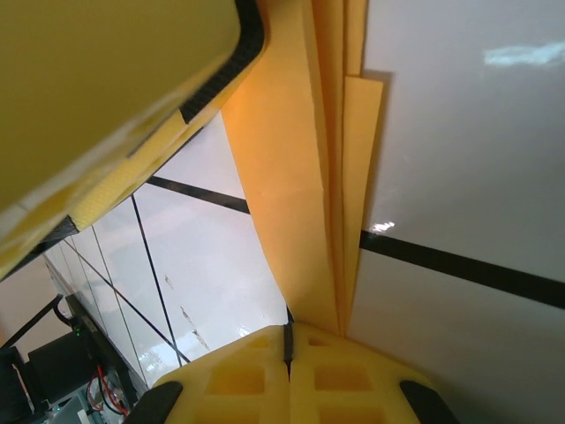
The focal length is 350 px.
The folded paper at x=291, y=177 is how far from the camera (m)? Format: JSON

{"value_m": 0.073}

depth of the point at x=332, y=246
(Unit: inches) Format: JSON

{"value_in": 2.9}

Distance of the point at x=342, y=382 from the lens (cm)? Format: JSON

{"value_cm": 6.9}

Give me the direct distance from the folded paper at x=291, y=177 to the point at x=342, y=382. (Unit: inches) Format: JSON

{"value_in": 1.7}

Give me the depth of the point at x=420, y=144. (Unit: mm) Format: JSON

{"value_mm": 53}

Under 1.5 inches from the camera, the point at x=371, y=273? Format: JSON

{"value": false}

